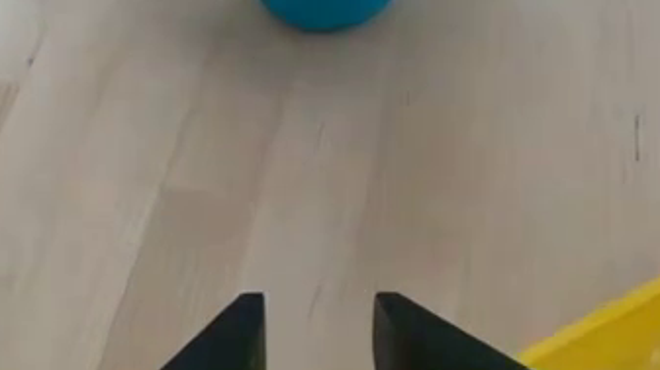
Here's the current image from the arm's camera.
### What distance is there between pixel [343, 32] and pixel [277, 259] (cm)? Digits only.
12.8

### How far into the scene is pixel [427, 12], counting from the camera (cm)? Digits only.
33.7

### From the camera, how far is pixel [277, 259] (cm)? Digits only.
27.8

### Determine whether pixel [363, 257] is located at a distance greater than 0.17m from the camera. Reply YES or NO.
YES.

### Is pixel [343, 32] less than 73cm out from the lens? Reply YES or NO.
YES.

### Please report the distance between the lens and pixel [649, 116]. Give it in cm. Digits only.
30.7

